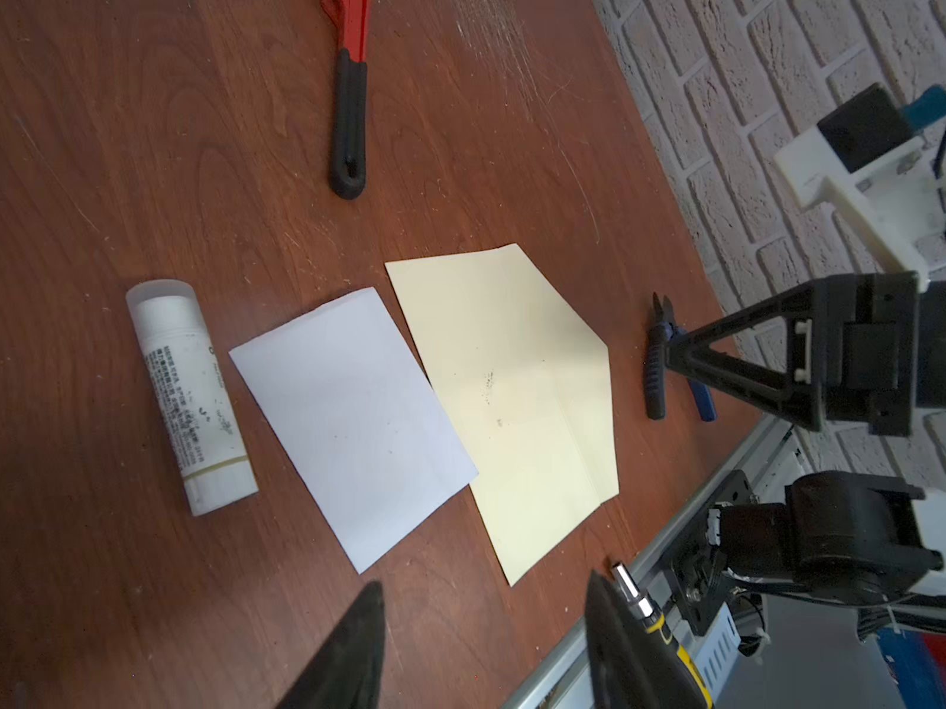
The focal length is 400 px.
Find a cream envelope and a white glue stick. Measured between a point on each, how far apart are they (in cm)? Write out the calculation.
Cream envelope: at (508, 393), depth: about 30.7 cm
White glue stick: at (191, 393), depth: about 17.2 cm
Gap across the image: about 14.3 cm
Depth gap = 30.7 - 17.2 = 13.5 cm
Distance = sqrt(gap across the image^2 + depth gap^2) = sqrt(14.3^2 + 13.5^2) = 19.7 cm
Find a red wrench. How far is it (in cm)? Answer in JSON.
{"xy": [347, 93], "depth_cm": 28.2}
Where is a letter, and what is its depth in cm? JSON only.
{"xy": [355, 418], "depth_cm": 23.1}
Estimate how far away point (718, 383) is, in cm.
22.4
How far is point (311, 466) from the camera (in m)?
0.213
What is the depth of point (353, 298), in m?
0.253
